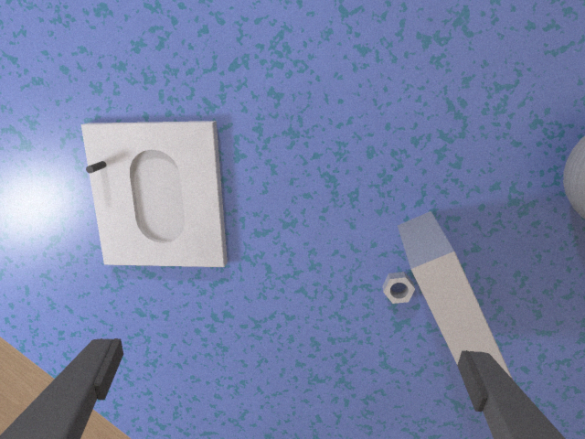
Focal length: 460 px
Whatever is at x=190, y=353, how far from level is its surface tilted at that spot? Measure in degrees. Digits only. 0
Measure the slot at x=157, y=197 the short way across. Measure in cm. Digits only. 4
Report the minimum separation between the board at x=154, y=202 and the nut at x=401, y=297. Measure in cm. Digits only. 12
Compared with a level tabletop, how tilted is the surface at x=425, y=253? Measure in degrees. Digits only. 90
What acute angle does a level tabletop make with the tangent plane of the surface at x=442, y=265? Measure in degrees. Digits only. 0
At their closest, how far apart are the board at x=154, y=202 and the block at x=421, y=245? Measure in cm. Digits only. 12
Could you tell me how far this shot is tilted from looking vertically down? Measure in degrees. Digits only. 19
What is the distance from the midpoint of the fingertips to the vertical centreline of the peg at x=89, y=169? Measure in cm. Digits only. 16
